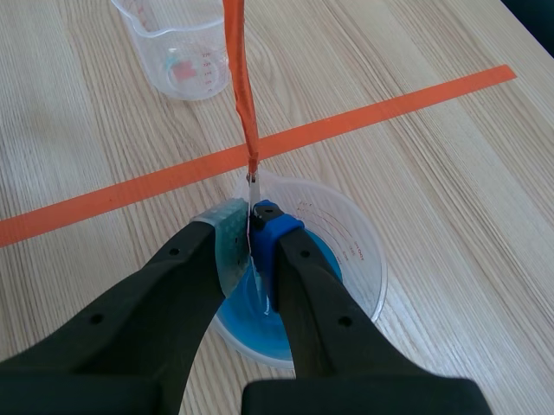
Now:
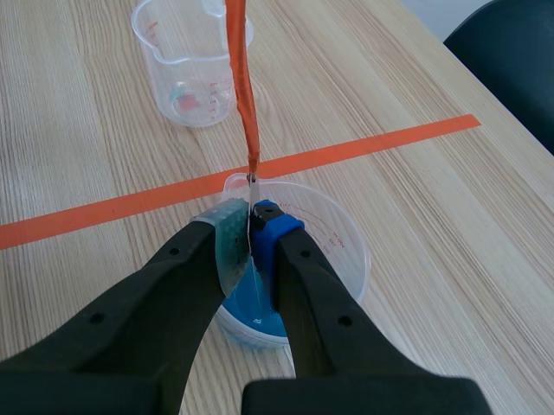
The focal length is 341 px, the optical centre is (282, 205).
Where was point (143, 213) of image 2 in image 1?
[142, 202]
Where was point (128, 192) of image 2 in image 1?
[125, 178]
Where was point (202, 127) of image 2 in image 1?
[200, 100]
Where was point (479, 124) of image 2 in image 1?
[514, 76]
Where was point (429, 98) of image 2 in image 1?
[457, 47]
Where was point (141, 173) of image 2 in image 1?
[137, 156]
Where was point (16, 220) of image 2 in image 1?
[14, 214]
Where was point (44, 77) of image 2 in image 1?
[26, 51]
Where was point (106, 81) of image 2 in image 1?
[94, 52]
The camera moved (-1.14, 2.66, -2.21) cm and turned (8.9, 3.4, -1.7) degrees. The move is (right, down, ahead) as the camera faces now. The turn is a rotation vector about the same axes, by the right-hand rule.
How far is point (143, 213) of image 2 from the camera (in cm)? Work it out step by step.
Match in image 1: (142, 202)
Lens distortion: small
Without the rotation = (142, 202) rotated by (-8.9, -3.4, 1.7) degrees = (116, 251)
Disparity in y = 251 - 213 = 38 px
Pixels from centre = 251 - 205 = 46 px
Depth = (focal length × move down - pixels from centre × move ahead) / disparity = (341 × 2.66 - 46 × (-2.21)) / 38 = (907.06 - (-101.66)) / 38 = 1008.72 / 38 = 26.5 cm
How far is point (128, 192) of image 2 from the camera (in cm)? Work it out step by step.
Match in image 1: (125, 178)
Lens distortion: small
Without the rotation = (125, 178) rotated by (-8.9, -3.4, 1.7) degrees = (100, 226)
Disparity in y = 226 - 192 = 34 px
Pixels from centre = 226 - 205 = 21 px
Depth = (focal length × move down - pixels from centre × move ahead) / disparity = (341 × 2.66 - 21 × (-2.21)) / 34 = (907.06 - (-46.41)) / 34 = 953.47 / 34 = 28.0 cm
